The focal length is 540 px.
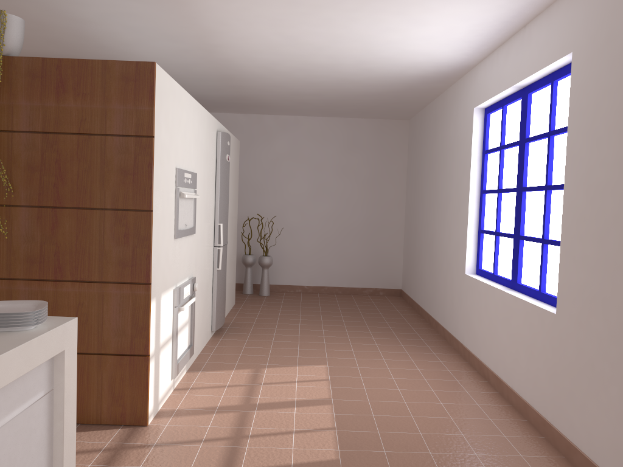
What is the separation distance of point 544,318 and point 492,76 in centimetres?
201

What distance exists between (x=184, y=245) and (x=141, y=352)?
972 mm

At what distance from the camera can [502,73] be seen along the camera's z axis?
3960mm

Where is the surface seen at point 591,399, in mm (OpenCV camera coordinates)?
(1347, 800, 2595)

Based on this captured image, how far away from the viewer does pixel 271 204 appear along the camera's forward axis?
7.65 meters

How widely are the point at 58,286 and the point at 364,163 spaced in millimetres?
5294

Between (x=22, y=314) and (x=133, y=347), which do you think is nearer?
(x=22, y=314)

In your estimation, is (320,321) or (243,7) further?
(320,321)

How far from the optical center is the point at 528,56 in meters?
3.50

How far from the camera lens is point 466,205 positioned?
473cm

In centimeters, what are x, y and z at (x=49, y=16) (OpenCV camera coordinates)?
(-181, -150, 374)

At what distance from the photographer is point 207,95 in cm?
632

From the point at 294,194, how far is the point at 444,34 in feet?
13.4

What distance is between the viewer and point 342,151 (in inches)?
300

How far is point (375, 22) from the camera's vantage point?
3605mm

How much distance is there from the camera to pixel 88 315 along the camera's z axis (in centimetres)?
296

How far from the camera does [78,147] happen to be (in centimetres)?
291

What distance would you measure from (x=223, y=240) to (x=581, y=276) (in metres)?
3.26

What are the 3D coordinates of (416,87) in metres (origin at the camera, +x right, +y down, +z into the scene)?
(1.08, -1.49, 5.53)

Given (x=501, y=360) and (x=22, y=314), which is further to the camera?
(x=501, y=360)

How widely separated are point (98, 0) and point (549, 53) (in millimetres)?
2779

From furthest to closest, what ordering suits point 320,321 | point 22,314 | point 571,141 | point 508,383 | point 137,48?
point 320,321
point 137,48
point 508,383
point 571,141
point 22,314

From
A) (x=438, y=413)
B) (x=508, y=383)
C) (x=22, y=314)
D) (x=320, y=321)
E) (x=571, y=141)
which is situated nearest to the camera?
(x=22, y=314)
